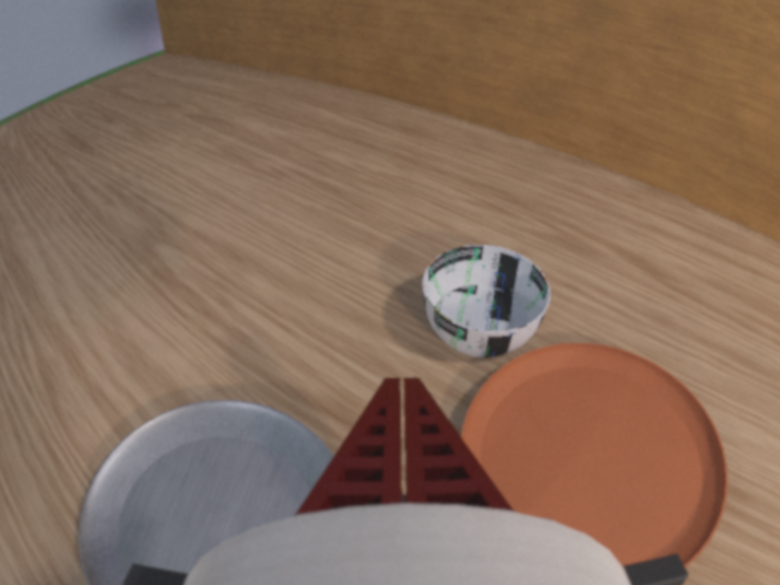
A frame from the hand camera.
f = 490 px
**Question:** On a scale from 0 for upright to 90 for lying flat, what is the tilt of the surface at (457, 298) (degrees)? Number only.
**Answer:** 89

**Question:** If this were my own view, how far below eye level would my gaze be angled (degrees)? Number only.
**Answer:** 43

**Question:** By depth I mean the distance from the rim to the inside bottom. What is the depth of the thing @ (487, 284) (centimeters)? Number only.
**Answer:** 3.9

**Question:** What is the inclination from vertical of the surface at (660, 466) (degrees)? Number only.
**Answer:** 90

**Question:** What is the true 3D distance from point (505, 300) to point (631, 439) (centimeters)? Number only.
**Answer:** 16.9

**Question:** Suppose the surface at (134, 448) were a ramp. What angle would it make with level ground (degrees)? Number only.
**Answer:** 29

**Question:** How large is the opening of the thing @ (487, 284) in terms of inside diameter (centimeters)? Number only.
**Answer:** 10.2

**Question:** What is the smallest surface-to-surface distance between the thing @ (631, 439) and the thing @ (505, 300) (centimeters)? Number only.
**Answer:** 0.9

